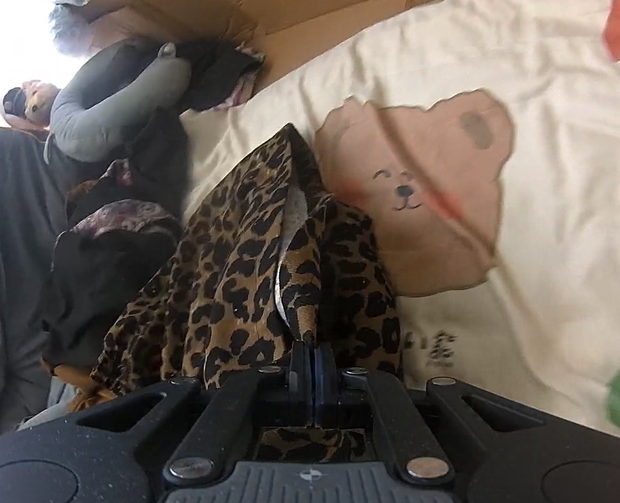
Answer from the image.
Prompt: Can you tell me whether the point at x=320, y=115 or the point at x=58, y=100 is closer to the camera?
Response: the point at x=320, y=115

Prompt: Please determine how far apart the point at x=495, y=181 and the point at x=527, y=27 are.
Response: 14.5 cm

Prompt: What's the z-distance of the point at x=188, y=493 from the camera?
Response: 5.0 cm

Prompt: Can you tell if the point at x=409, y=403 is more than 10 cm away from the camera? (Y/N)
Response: N

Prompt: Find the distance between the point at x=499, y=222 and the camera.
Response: 24.9 cm

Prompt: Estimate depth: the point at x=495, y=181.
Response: 25.9 cm

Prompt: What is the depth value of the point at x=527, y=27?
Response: 26.1 cm

